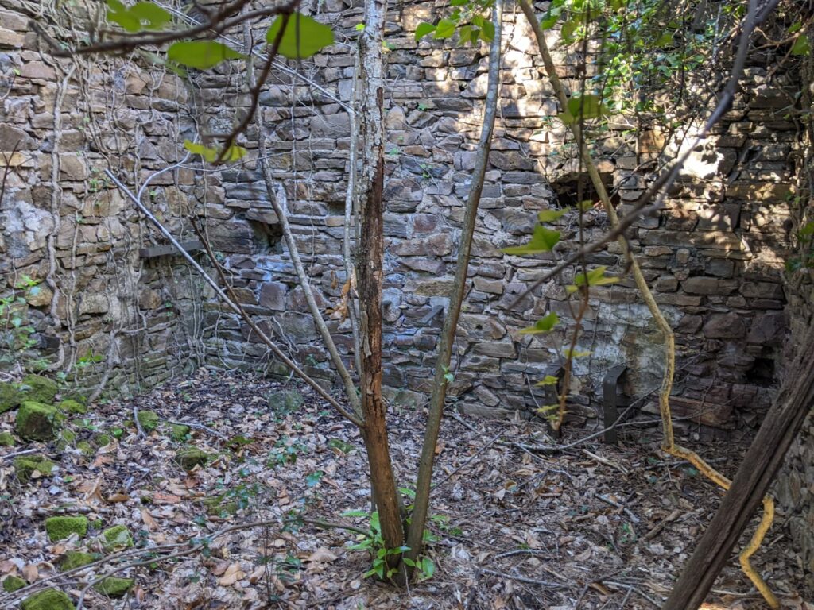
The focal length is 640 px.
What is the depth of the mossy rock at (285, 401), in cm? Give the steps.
Edges: (267, 401), (304, 401)
Actual span ≈ 24.4 cm
Span in the image = 304 − 267 = 37 px
Depth = focal length × actual span / span in the image = 640 × 24.4 / 37 = 422.1 cm
